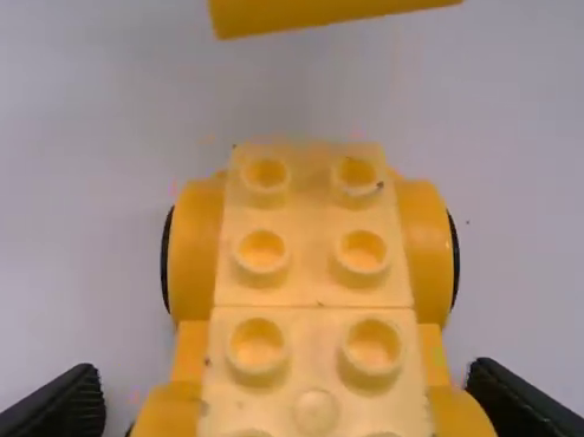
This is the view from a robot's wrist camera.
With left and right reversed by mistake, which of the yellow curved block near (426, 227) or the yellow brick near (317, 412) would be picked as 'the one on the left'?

the yellow curved block

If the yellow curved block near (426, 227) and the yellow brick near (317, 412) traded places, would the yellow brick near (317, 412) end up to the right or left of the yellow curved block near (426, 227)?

right

